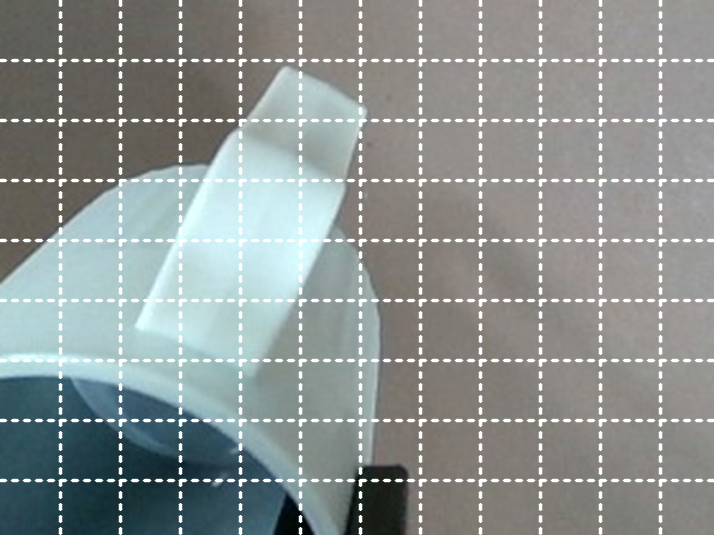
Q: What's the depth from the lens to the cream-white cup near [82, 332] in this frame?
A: 13.8 centimeters.
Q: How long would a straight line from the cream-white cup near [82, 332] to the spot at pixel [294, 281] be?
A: 3.0 centimeters.
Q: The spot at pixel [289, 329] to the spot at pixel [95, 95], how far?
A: 15.3 centimeters.
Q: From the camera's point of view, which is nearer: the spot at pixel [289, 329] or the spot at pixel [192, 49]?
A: The spot at pixel [289, 329].
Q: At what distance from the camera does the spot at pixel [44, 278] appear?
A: 15.7 centimeters.
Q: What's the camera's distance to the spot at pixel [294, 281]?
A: 14.6 centimeters.
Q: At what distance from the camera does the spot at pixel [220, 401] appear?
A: 13.6 centimeters.
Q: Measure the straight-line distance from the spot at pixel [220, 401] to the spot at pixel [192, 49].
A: 16.7 centimeters.
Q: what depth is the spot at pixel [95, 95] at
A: 28.5 centimeters.
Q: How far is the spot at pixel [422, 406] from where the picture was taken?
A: 29.9 centimeters.
